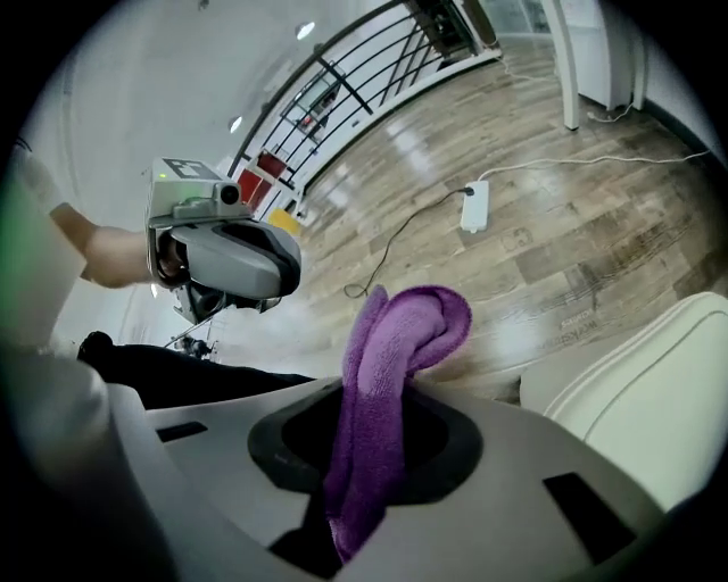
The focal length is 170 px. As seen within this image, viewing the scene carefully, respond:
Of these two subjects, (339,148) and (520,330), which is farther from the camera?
(339,148)

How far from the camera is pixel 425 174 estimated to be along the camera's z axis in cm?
77.1

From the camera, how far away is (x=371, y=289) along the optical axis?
0.77 m

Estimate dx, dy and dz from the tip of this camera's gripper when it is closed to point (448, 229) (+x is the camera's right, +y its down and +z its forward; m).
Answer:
(0.323, -0.304, 0.503)

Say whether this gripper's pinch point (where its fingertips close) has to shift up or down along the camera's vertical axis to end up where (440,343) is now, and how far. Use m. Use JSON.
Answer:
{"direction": "up", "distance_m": 0.023}

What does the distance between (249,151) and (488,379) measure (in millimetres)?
2988

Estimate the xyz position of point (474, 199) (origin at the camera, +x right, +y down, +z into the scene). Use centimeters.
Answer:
(40.1, -35.1, 53.3)

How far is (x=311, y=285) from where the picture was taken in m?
1.13

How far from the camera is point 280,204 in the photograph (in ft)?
7.40

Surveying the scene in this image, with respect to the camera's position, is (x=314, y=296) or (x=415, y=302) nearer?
(x=415, y=302)

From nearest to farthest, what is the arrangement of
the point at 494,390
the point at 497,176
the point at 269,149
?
the point at 494,390
the point at 497,176
the point at 269,149

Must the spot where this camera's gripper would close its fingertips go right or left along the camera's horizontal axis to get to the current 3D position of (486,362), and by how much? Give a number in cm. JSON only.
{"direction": "right", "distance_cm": 34.1}

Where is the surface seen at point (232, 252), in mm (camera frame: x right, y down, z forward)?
(-77, -23, 82)

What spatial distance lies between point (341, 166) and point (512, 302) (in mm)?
1914

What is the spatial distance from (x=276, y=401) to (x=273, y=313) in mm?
1597

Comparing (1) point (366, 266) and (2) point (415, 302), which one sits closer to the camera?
(2) point (415, 302)

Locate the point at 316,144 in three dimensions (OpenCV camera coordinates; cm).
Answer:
(-64.8, -190.6, 175.2)

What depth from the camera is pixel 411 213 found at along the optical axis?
0.76 m

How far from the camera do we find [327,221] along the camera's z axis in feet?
4.28

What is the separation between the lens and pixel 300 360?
3.138 ft

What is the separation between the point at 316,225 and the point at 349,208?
1.363ft

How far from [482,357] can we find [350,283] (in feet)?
2.16

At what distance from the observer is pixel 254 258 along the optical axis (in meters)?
0.09

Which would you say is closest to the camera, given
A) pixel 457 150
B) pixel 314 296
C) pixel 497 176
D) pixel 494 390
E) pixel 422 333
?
pixel 422 333

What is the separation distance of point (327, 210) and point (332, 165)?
0.93m

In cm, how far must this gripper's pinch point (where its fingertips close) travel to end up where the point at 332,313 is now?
81.2

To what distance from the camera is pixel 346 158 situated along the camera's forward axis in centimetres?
157.1
